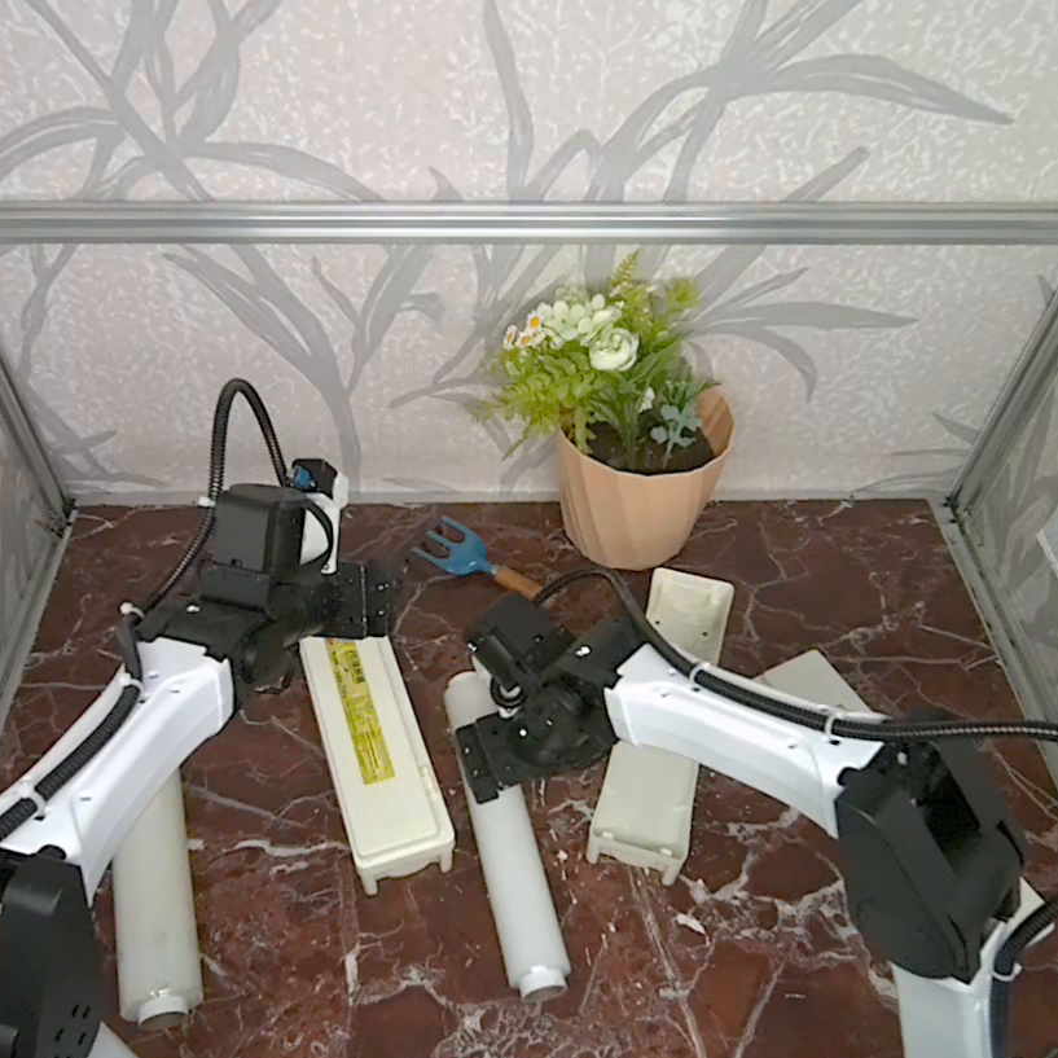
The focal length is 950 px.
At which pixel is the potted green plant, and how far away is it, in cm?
(607, 372), 93.3 cm
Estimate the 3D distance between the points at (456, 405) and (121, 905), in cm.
66.6
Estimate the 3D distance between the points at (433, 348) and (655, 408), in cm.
26.5
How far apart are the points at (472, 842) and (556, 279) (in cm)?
60.2
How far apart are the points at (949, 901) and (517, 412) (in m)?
0.689
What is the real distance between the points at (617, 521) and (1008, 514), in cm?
52.5
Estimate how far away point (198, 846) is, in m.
0.929
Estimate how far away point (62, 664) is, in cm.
107.8
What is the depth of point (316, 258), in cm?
101.6
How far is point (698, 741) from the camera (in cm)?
60.4
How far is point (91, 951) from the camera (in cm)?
47.3
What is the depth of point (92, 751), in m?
0.519
